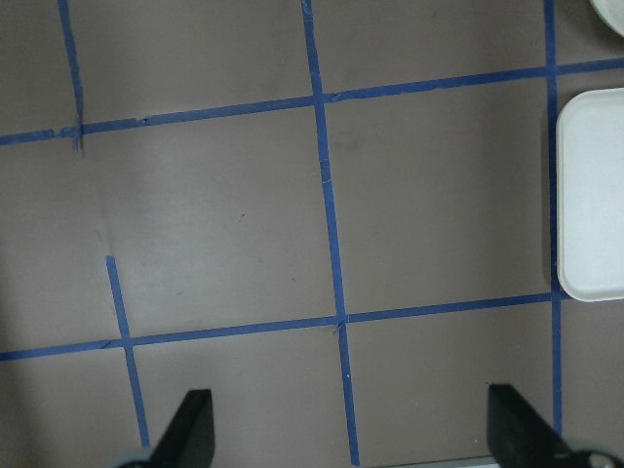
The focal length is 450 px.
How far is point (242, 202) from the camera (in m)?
0.489
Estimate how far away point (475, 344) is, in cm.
51.8
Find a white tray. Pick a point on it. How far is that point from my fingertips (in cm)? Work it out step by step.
Where the fingertips would meet: at (347, 397), depth ≈ 16.0 cm
White tray: at (590, 126), depth ≈ 47.0 cm
Ahead = object depth - fingertip depth = 47.0 - 16.0 = 31.0 cm
Right of the fingertips ≈ 27.6 cm
Down from the fingertips ≈ -17.0 cm
Total distance = √(ahead² + right² + down²) = √(31.0² + 27.6² + (-17.0)²) = 44.9 cm
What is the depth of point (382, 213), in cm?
49.1
